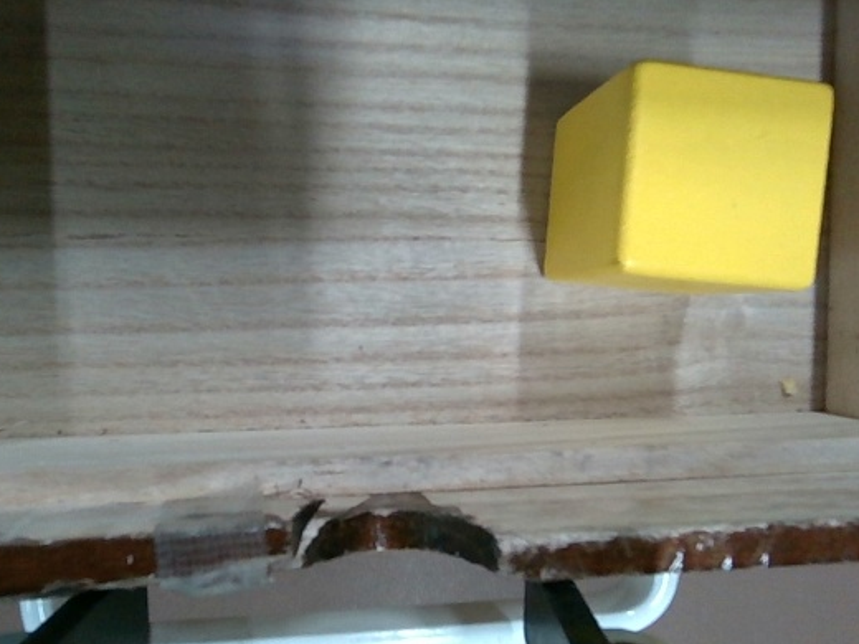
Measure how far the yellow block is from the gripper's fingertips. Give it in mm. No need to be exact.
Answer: Estimated at 133 mm.
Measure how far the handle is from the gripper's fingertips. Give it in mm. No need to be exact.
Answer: Estimated at 21 mm.
